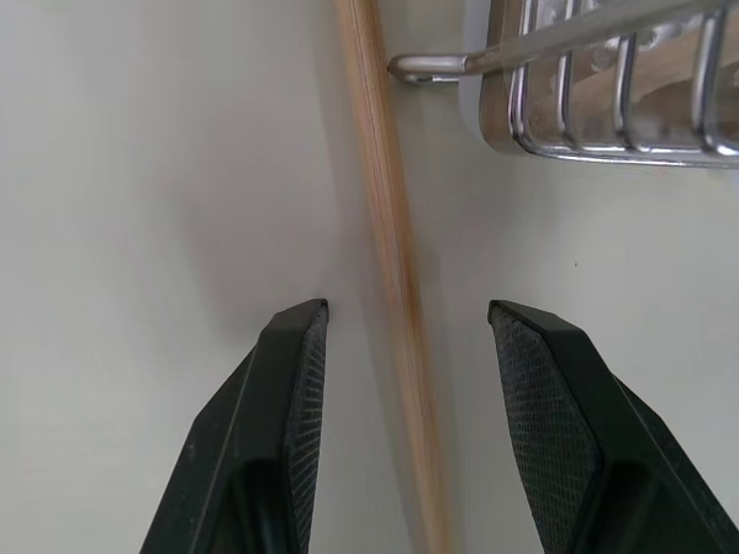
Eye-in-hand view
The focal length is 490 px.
Operator: How far into the scene is the stick located at (390, 242), counting from the camera (mm)? Roughly is fine.
Robot: 102 mm.
Operator: Is the spot at pixel (553, 219) nearer to the point the photo was taken from than the spot at pixel (553, 534)?
Robot: No.
Operator: Camera-to-spot at pixel (495, 257) range (mm)? Roughly is fine.
Robot: 114 mm.
Operator: What's the distance from my viewpoint to the spot at pixel (286, 57) (mm)? Roughly is fine.
Robot: 94 mm.
Operator: How much distance separates the camera from the spot at pixel (248, 358) (mm)? Roughly is fine.
Robot: 83 mm.
Operator: how far away is the spot at pixel (423, 79) from the camera in this shot
[mm] Roughly is fine.
Robot: 99 mm.
Operator: Determine whether the spot at pixel (153, 215) is positioned at a distance of less than 63 mm from the camera.
Robot: No.
Operator: how far between the stick located at (390, 242) and the spot at pixel (553, 219)
[mm] Roughly is fine.
Robot: 42 mm.
